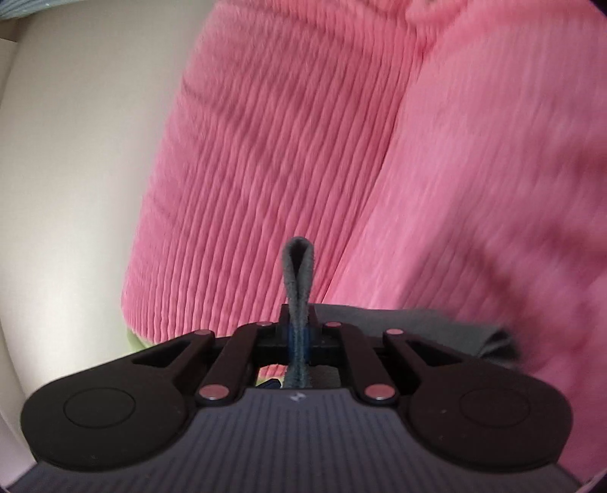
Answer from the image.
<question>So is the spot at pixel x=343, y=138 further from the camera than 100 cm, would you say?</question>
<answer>nope</answer>
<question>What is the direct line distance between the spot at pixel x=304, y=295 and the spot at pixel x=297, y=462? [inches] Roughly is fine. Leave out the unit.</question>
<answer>3</answer>
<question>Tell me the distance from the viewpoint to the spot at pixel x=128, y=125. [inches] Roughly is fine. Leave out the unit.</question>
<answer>32</answer>
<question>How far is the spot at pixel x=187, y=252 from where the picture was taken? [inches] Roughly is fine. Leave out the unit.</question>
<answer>19</answer>
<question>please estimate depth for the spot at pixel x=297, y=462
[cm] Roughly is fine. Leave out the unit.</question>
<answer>4</answer>
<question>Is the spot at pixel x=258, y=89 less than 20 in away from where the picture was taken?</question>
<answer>yep</answer>
